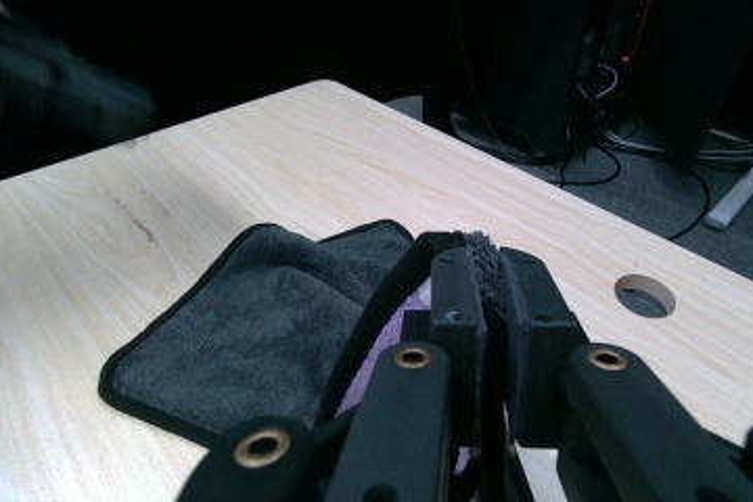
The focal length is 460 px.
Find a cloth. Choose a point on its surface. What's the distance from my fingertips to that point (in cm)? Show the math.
Where the fingertips would meet: at (474, 277), depth: about 11.2 cm
Cloth: at (256, 323), depth: about 34.3 cm
Ahead = object depth - fingertip depth = 34.3 - 11.2 = 23.1 cm
Right of the fingertips: about -14.7 cm
Down from the fingertips: about 4.8 cm
Straight-line distance = sqrt(ahead^2 + right^2 + down^2) = sqrt(23.1^2 + (-14.7)^2 + 4.8^2) = 27.8 cm
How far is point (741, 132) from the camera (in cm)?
200.3
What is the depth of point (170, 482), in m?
0.26
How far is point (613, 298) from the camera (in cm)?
37.8
